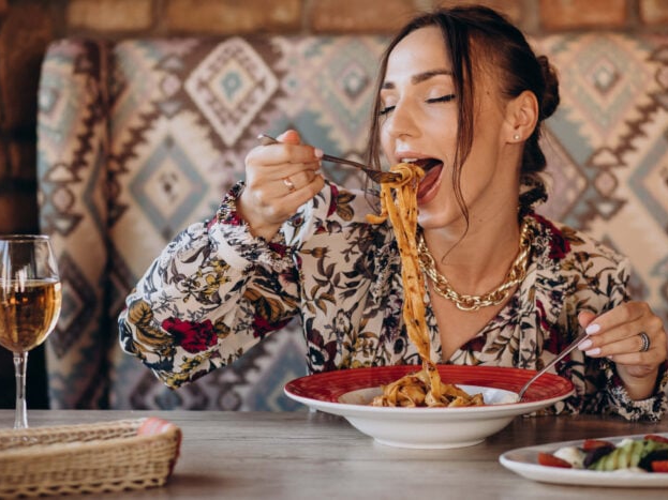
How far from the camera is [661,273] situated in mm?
2318

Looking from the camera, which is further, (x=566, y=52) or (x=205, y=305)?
(x=566, y=52)

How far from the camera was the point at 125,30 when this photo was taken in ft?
8.75

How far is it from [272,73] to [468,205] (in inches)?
34.6

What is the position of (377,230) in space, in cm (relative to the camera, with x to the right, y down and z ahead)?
(8, -4, 182)

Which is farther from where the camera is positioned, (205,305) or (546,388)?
(205,305)

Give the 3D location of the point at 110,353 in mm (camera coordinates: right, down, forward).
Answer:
(-552, 257, 2408)

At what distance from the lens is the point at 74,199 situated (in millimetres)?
2349

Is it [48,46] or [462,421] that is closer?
[462,421]

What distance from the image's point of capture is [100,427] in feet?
3.45

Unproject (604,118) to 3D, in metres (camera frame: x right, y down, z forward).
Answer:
(0.65, -0.32, 2.33)

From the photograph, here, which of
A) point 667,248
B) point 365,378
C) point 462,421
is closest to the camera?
point 462,421

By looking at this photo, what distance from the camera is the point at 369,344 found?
173 centimetres

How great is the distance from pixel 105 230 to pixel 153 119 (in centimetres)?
30

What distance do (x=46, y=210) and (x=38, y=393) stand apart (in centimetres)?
52

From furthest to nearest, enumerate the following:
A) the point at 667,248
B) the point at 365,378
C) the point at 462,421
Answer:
the point at 667,248 > the point at 365,378 > the point at 462,421

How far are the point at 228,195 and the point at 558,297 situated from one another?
2.11ft

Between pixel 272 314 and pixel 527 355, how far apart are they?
0.46 metres

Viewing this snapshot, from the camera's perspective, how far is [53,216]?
236 centimetres

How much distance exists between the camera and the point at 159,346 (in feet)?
5.36

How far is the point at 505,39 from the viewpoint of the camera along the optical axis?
5.83 ft

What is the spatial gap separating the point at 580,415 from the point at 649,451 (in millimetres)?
409

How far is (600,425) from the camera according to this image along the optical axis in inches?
53.2
